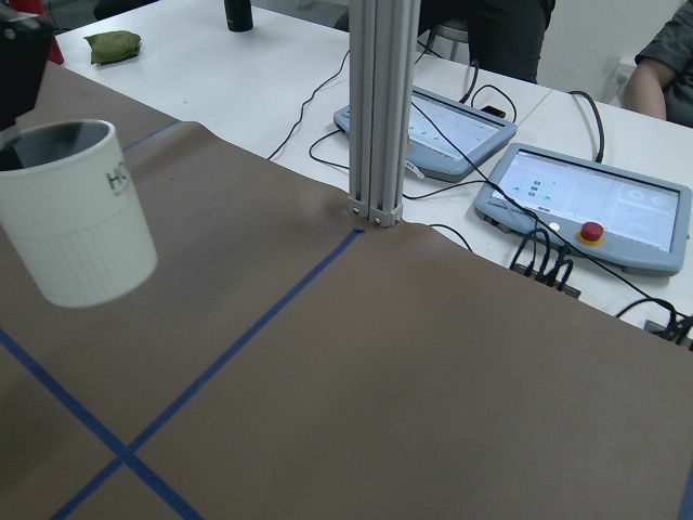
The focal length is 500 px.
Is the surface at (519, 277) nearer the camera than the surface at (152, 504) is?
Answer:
No.
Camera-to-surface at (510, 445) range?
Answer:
That's 43.1cm.
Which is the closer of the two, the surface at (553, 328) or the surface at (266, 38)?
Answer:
The surface at (553, 328), I think.
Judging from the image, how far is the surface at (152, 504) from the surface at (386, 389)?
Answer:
It comes to 21.7cm.
